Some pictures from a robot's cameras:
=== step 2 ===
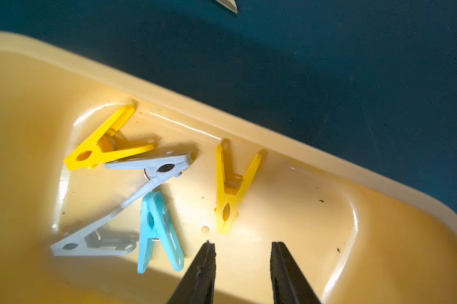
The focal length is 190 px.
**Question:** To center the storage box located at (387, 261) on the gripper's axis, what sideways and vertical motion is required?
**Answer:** right: 9.4 cm, down: 2.7 cm

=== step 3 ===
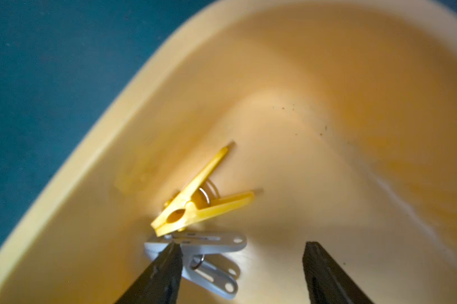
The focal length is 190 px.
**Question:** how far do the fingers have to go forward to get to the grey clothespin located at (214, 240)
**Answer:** about 1.5 cm

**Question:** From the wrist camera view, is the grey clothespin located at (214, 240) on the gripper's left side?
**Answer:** yes

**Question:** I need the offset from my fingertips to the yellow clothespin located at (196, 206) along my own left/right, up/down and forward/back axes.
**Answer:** left: 2.5 cm, up: 1.5 cm, forward: 1.9 cm

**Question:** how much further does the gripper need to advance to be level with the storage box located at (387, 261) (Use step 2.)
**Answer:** about 1.9 cm

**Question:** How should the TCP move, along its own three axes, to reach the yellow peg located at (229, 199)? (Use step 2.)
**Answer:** left: 0.8 cm, up: 0.2 cm, forward: 4.0 cm

